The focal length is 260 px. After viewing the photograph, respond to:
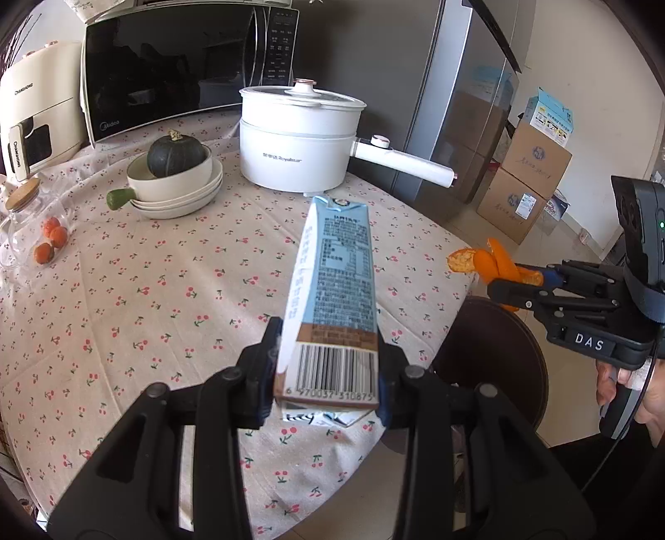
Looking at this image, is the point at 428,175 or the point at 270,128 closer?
the point at 270,128

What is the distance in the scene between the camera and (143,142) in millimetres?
383

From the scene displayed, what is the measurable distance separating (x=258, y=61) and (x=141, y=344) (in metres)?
0.549

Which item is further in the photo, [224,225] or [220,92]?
[220,92]

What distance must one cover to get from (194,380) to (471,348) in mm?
474

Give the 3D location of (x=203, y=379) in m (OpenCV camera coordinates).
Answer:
(-0.110, 0.111, 0.203)

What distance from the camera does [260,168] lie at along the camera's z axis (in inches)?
16.02

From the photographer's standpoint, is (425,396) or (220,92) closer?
(425,396)

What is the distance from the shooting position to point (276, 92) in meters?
0.387

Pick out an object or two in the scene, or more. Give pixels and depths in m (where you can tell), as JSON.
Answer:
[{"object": "microwave", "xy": [166, 70], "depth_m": 0.304}, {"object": "carton", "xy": [333, 299], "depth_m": 0.097}, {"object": "cream appliance", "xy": [37, 108]}]

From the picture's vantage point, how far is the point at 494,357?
38.5 cm

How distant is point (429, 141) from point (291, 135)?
321mm

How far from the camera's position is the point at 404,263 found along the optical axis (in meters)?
0.354

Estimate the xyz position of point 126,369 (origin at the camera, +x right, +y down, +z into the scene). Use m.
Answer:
(-0.198, 0.110, 0.185)

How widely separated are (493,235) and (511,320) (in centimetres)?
93.2

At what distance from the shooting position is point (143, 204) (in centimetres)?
30.3

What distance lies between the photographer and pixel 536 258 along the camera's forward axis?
1036 millimetres

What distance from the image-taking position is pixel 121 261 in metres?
0.276
